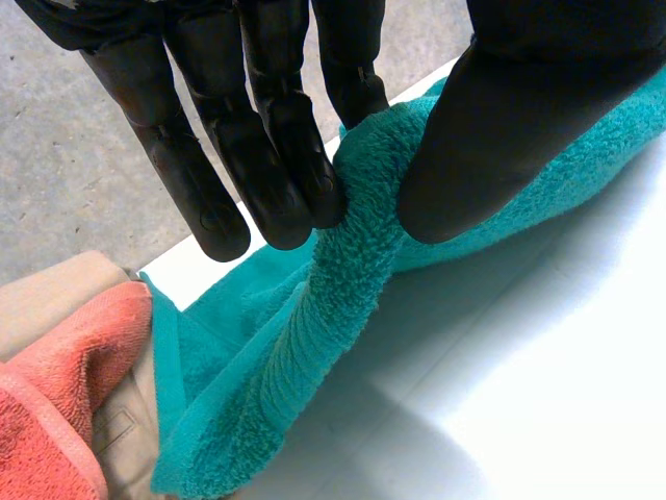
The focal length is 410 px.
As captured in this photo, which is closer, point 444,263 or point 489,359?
point 489,359

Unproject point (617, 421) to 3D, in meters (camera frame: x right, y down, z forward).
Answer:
(0.118, 0.070, 0.169)

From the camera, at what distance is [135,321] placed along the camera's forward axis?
280 mm

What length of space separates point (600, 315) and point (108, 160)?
25.33 inches

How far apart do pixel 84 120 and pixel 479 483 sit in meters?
0.649

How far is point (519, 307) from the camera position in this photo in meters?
0.236

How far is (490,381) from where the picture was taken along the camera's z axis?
20.7 cm

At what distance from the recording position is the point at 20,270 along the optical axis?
0.590m

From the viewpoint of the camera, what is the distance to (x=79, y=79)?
560 mm

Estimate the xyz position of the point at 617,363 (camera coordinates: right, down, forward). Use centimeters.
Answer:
(13.1, 5.1, 18.8)

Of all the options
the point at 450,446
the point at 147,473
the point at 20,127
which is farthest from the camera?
the point at 20,127

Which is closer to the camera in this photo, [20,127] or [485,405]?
[485,405]

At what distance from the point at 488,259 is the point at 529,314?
57mm

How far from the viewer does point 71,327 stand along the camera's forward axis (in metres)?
0.249

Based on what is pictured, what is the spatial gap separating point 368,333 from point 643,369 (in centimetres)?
14.6

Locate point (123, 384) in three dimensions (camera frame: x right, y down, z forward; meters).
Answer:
(-0.139, 0.087, 0.267)

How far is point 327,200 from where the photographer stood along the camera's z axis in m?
0.113

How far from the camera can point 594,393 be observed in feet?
0.596

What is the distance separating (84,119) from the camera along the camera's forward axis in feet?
1.892

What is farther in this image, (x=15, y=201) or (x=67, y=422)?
(x=15, y=201)

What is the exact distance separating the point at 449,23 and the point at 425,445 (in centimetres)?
96.5

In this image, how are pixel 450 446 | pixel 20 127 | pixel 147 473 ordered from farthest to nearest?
pixel 20 127
pixel 147 473
pixel 450 446

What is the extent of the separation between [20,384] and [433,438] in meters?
0.210
